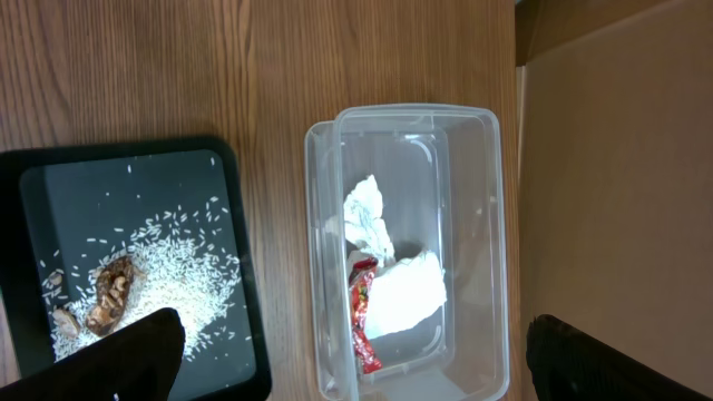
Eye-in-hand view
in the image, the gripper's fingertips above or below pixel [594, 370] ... above
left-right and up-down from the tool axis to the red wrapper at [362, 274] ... right by 0.004 m; down by 0.160 m
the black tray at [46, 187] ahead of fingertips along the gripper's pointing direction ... 0.214 m
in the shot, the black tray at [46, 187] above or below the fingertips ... above
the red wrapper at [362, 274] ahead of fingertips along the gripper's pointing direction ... 0.232 m
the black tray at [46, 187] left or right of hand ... left
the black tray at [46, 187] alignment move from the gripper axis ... left by 0.272 m; down by 0.054 m
